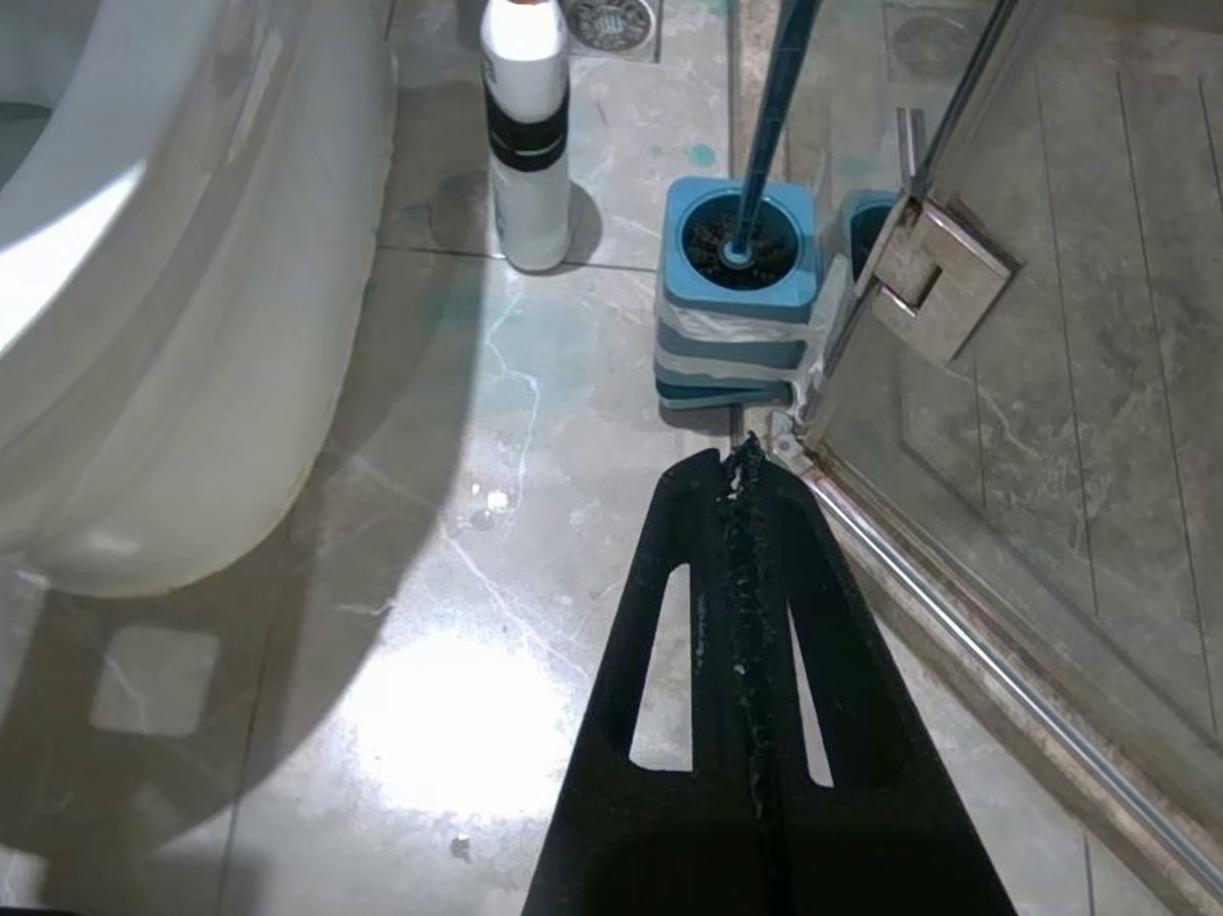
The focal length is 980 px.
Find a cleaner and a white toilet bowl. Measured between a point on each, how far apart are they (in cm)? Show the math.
Cleaner: pixel (529, 139), depth ≈ 66.6 cm
White toilet bowl: pixel (40, 290), depth ≈ 34.4 cm
Difference across the image ≈ 23.0 cm
Depth difference = 66.6 - 34.4 = 32.2 cm
Total distance = √(difference across the image² + depth difference²) = √(23.0² + 32.2²) = 39.6 cm
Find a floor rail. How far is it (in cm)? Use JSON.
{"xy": [1096, 771], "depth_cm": 64.1}
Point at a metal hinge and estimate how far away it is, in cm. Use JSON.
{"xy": [939, 269], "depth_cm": 48.4}
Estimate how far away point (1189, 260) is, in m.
0.397
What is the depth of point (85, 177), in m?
0.361
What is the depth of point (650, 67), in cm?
89.4
